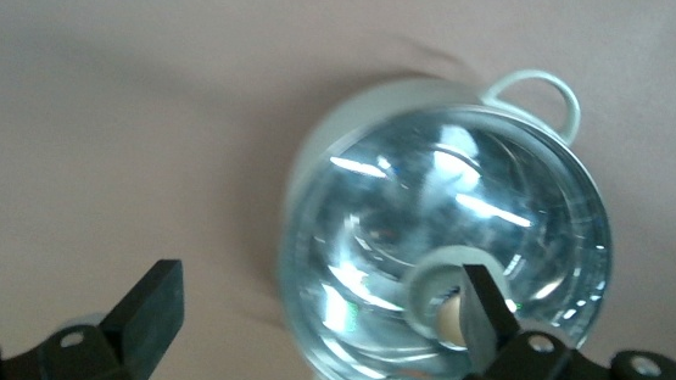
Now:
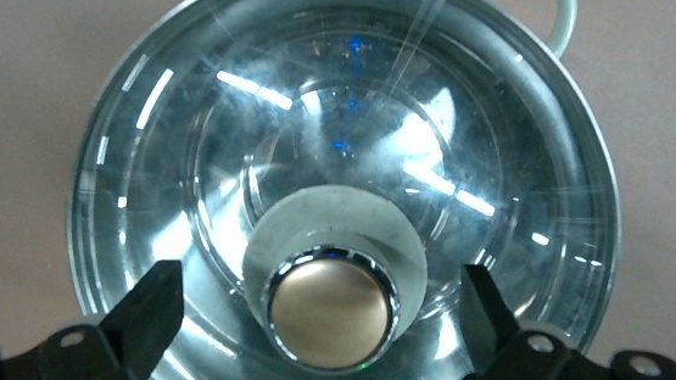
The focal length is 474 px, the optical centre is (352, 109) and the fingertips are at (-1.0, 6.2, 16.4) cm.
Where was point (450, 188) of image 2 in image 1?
[494, 210]
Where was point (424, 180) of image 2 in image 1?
[477, 209]
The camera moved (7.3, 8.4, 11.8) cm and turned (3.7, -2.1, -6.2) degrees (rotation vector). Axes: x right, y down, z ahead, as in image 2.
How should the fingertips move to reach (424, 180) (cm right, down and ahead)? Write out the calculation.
Match in image 1: (477, 209)
Lens distortion: small
Corrected for the turn = (477, 209) rotated by (-3.7, 2.1, 6.2) degrees = (484, 257)
Parallax in y = 257 - 180 = 77 px
Pixels from centre = 257 - 109 = 148 px
Depth = (focal length * move down - pixels from centre * move ahead) / parallax = (474 * 8.4 - 148 * 11.8) / 77 = (3981.6 - 1746.4) / 77 = 2235.2 / 77 = 29.0 cm
Right of the camera = (x - centre x) * depth / focal length = (424 - 352) * 29.0 / 474 = 4.4 cm
Down from the camera = (y - centre y) * depth / focal length = (180 - 109) * 29.0 / 474 = 4.3 cm
From the fingertips = (right, down, depth) - fingertips = (4.4, 4.3, 29.0) - (-1.0, 6.2, 16.4) = (5.4, -1.9, 12.6) cm
Would the fingertips close on that exact spot? no
